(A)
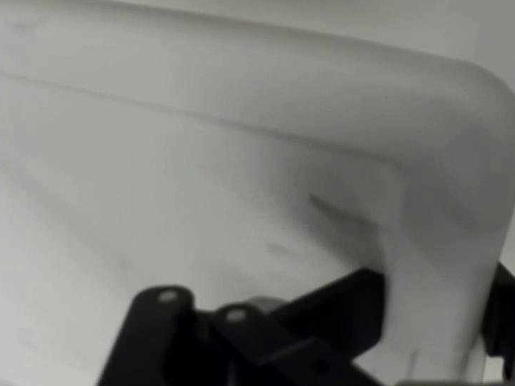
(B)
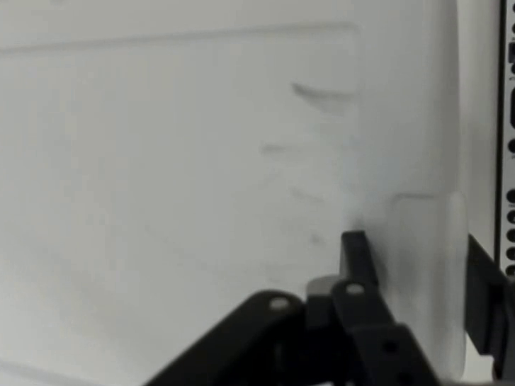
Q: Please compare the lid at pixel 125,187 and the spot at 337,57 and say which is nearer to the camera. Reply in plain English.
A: I'd say the spot at 337,57.
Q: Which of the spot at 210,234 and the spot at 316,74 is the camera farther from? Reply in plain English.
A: The spot at 210,234 is the more distant one.
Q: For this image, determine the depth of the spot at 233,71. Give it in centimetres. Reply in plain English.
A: Roughly 18.0 centimeters from the viewpoint.
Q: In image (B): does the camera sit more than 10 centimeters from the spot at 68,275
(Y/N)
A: Y
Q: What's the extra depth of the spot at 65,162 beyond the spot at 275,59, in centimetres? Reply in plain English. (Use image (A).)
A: The spot at 65,162 is 5.7 centimeters farther back.
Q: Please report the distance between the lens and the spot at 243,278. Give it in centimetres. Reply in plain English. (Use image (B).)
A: Maybe 20.4 centimeters.
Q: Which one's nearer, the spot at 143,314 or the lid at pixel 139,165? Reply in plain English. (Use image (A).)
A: It looks like the spot at 143,314 is nearer.
